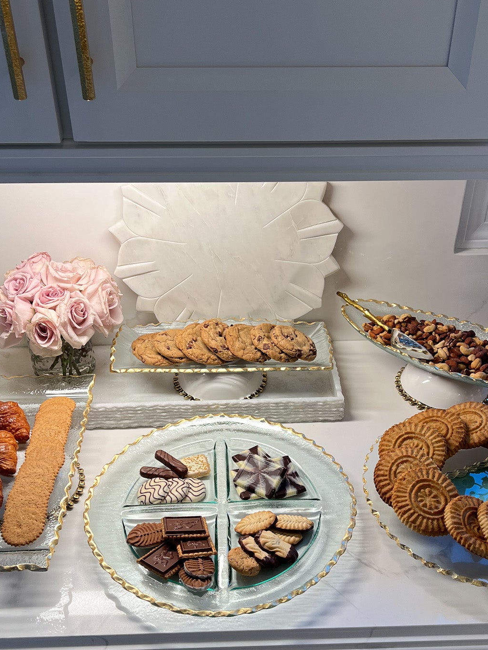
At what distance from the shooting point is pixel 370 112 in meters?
0.85

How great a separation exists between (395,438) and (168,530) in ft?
1.21

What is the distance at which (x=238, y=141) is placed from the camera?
892 mm

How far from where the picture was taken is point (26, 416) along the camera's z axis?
1.21 m

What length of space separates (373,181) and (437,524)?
22.2 inches

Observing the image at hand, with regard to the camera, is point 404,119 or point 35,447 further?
point 35,447

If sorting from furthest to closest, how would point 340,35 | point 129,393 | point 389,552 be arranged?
point 129,393 → point 389,552 → point 340,35

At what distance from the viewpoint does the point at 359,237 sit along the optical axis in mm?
1345

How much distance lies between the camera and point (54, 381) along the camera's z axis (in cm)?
127

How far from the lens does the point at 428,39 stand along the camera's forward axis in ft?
2.72

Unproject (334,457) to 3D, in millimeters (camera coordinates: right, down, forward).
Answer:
(149, 219, 1169)

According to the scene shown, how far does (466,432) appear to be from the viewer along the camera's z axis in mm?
1087

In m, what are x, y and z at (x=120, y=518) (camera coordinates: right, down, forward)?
(-0.18, 0.28, 1.04)

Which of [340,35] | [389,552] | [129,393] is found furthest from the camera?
[129,393]

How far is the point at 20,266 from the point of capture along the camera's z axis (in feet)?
4.14

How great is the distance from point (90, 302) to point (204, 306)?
0.80 feet

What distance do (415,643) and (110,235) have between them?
854 mm

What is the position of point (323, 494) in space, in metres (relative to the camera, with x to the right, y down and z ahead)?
(0.12, 0.26, 1.08)

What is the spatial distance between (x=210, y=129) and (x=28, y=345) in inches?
25.6

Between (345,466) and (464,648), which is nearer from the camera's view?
(464,648)

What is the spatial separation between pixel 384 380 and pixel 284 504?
16.1 inches

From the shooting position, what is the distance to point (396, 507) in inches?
38.4
